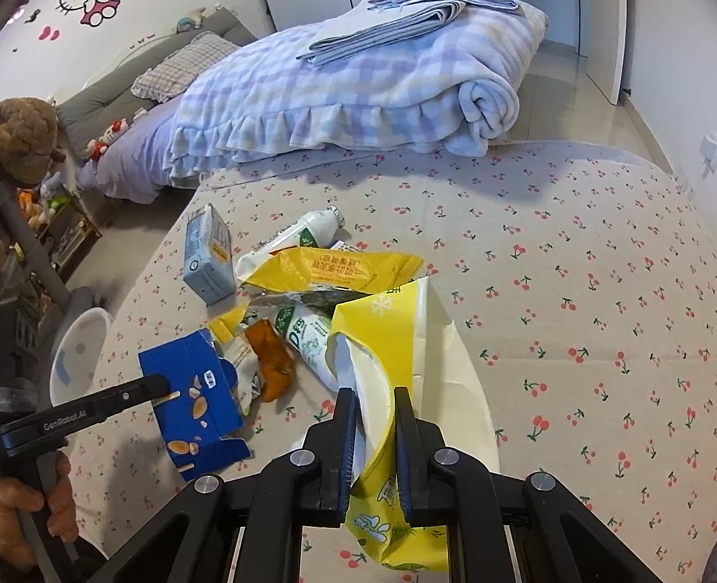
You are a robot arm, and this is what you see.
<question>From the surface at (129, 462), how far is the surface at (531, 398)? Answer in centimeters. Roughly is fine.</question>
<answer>Looks like 36 cm.</answer>
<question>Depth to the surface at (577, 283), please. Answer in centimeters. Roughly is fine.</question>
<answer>23 cm or so.</answer>
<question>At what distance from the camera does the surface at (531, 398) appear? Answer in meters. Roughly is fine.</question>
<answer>Close to 0.18 m.</answer>
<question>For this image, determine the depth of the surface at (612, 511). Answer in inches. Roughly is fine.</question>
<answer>About 5 in from the camera.</answer>
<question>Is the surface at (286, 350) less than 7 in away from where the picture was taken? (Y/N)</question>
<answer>N</answer>
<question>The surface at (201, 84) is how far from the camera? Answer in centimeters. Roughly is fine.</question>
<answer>About 46 cm from the camera.</answer>
